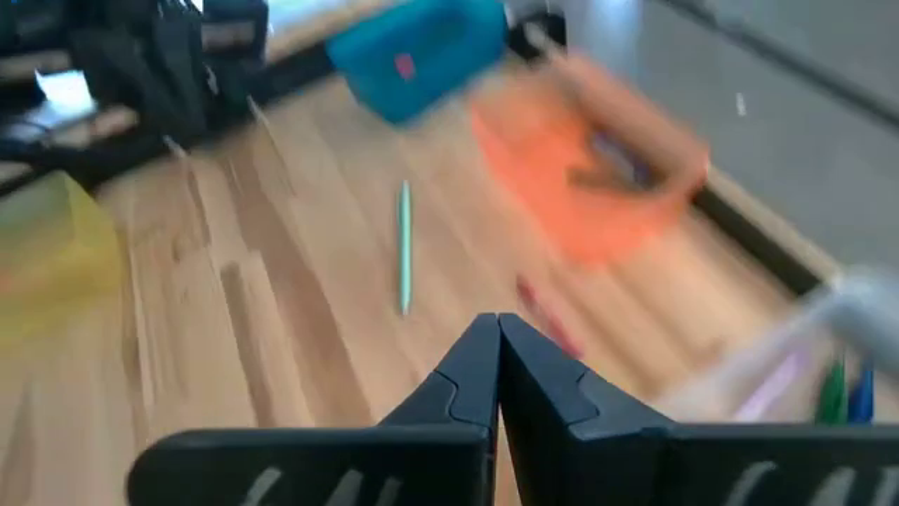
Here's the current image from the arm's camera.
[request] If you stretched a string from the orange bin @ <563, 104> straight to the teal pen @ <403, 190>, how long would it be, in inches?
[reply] 7.5 in
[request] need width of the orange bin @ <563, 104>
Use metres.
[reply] 0.138 m
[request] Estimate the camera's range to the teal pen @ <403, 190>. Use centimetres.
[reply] 46.7 cm
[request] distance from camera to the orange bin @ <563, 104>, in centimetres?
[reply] 47.9 cm
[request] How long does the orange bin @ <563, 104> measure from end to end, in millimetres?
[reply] 198 mm
